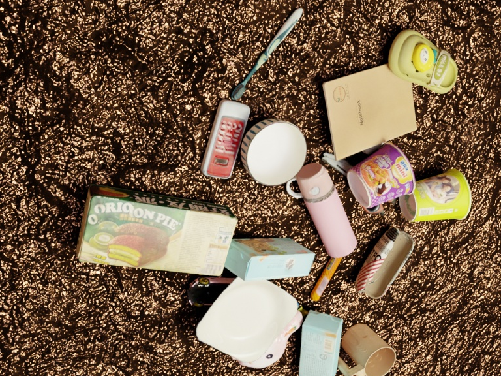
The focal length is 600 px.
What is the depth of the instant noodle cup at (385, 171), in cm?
115.8
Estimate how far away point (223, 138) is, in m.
1.02
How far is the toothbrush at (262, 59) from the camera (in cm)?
100.4
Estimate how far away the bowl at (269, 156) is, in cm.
104.9
